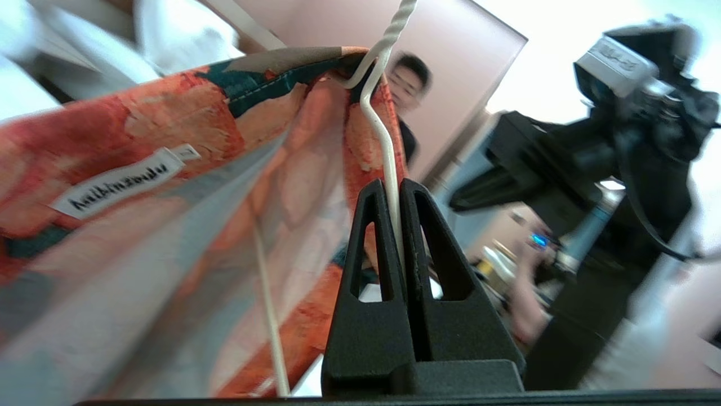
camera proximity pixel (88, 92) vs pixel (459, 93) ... Pixel (88, 92).
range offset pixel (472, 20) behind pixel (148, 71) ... 0.78 metres.
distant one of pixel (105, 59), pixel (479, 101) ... Pixel (479, 101).
